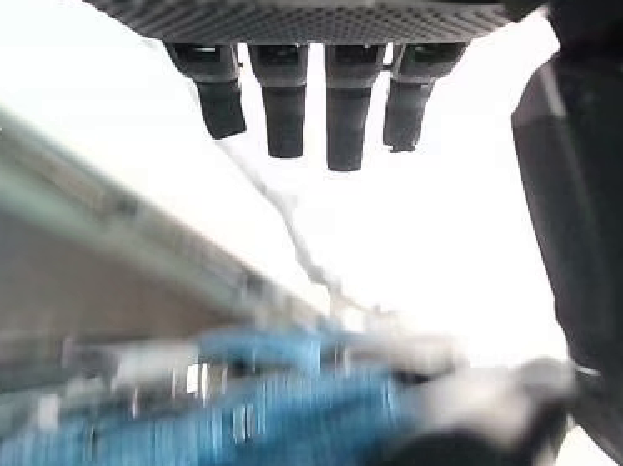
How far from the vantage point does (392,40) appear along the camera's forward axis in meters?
0.081

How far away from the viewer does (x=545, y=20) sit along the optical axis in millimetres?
62

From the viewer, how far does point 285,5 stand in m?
0.066

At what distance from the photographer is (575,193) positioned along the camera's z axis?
70 millimetres

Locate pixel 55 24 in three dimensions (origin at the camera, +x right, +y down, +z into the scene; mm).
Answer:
(-153, -126, 305)

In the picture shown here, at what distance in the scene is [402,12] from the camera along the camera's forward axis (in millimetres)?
69

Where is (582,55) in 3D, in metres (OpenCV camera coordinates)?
(0.034, -0.022, 0.060)

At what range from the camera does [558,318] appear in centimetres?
8.7

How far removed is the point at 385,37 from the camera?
0.256 ft

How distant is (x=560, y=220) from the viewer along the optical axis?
0.246ft

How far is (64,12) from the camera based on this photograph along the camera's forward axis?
1.009 feet

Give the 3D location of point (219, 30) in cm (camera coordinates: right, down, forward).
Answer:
(-1.4, -3.1, 7.8)
